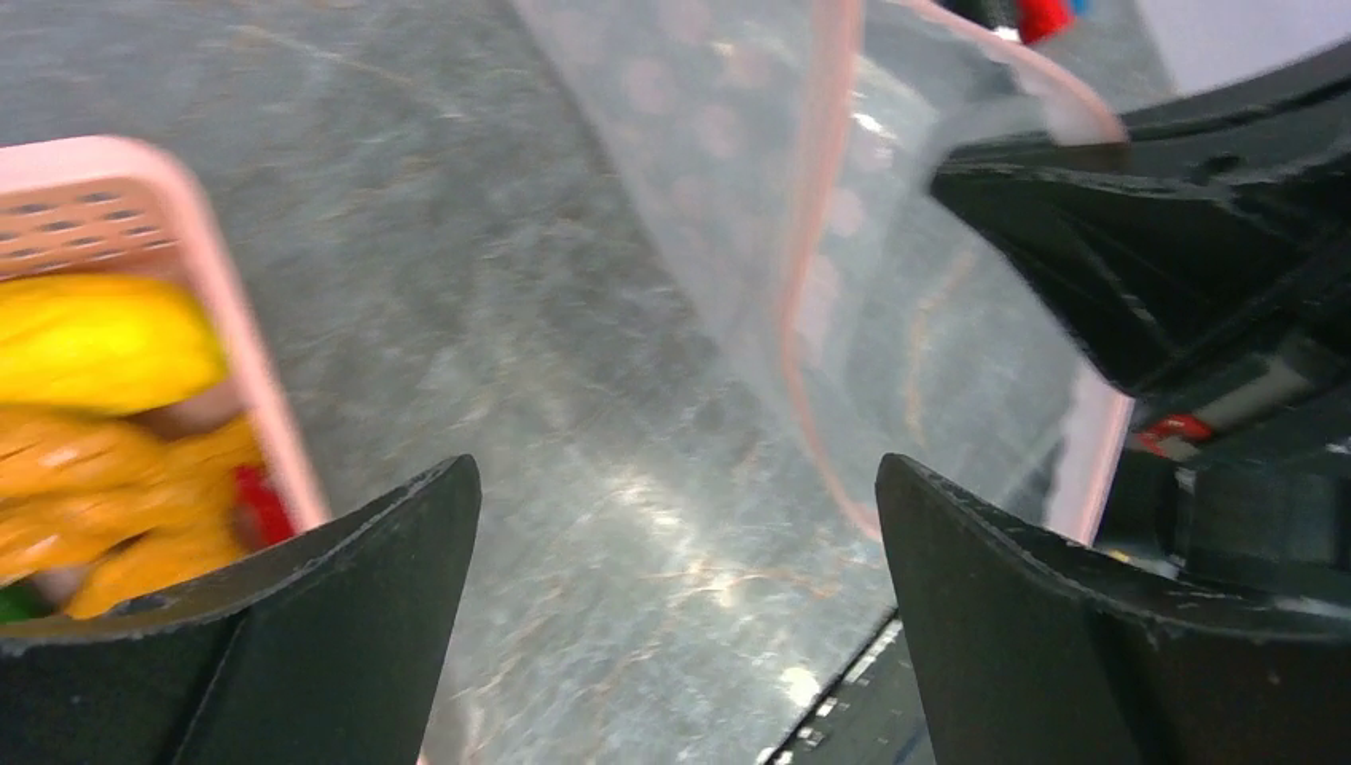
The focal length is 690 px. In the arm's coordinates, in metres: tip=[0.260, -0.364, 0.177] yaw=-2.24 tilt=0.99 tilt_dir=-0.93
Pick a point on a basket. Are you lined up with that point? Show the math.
Basket: at (105, 207)
Going straight down, the gripper lands at: (540, 447)
Gap right in the image ≈ -0.133 m
Gap up in the image ≈ 0.070 m
Image right, in the arm's axes = (cos(yaw), sin(yaw)) = (cos(-2.24), sin(-2.24)) = (-0.620, -0.784)
Image up, in the arm's axes = (-sin(yaw), cos(yaw)) = (0.784, -0.620)
Move = gap right × image right + gap up × image up = -0.133 × (-0.620, -0.784) + 0.070 × (0.784, -0.620) = (0.137, 0.061) m
Goal = tip + move = (0.260, -0.364) + (0.137, 0.061) = (0.397, -0.303) m
Distance to move = √(0.137² + 0.061²) = 0.150 m
Lined up (within 0.02 m)? 0.150 ≥ 0.02, so no
